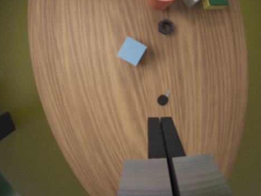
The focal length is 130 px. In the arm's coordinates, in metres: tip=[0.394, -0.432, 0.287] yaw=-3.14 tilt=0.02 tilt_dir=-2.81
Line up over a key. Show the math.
Key: pixel (163, 98)
Spot straight below the gripper: (148, 78)
Gap right in the picture ~ 0.036 m
Gap up in the picture ~ -0.051 m
Picture right, in the arm's axes = (cos(yaw), sin(yaw)) = (cos(-3.14), sin(-3.14)) = (-1.000, -0.002)
Picture up, in the arm's axes = (-sin(yaw), cos(yaw)) = (0.002, -1.000)
Move = gap right * picture right + gap up * picture up = 0.036 * (-1.000, -0.002) + (-0.051) * (0.002, -1.000) = (-0.036, 0.051) m
Target = tip + move = (0.394, -0.432) + (-0.036, 0.051) = (0.358, -0.381) m
Length of the move = sqrt((-0.036)**2 + 0.051**2) = 0.062 m
Already lined up (within 0.02 m)? 0.062 >= 0.02, so no
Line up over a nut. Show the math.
Nut: pixel (168, 23)
Spot straight below the gripper: (148, 78)
Gap right in the picture ~ 0.047 m
Gap up in the picture ~ 0.127 m
Picture right, in the arm's axes = (cos(yaw), sin(yaw)) = (cos(-3.14), sin(-3.14)) = (-1.000, -0.002)
Picture up, in the arm's axes = (-sin(yaw), cos(yaw)) = (0.002, -1.000)
Move = gap right * picture right + gap up * picture up = 0.047 * (-1.000, -0.002) + 0.127 * (0.002, -1.000) = (-0.047, -0.127) m
Target = tip + move = (0.394, -0.432) + (-0.047, -0.127) = (0.347, -0.559) m
Length of the move = sqrt((-0.047)**2 + (-0.127)**2) = 0.135 m
Already lined up (within 0.02 m)? 0.135 >= 0.02, so no
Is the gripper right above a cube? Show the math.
Cube: pixel (131, 50)
Spot straight below the gripper: (148, 78)
Gap right in the picture ~ -0.035 m
Gap up in the picture ~ 0.064 m
Picture right, in the arm's axes = (cos(yaw), sin(yaw)) = (cos(-3.14), sin(-3.14)) = (-1.000, -0.002)
Picture up, in the arm's axes = (-sin(yaw), cos(yaw)) = (0.002, -1.000)
Move = gap right * picture right + gap up * picture up = -0.035 * (-1.000, -0.002) + 0.064 * (0.002, -1.000) = (0.035, -0.064) m
Target = tip + move = (0.394, -0.432) + (0.035, -0.064) = (0.429, -0.496) m
Length of the move = sqrt(0.035**2 + (-0.064)**2) = 0.073 m
Lined up (within 0.02 m)? 0.073 >= 0.02, so no
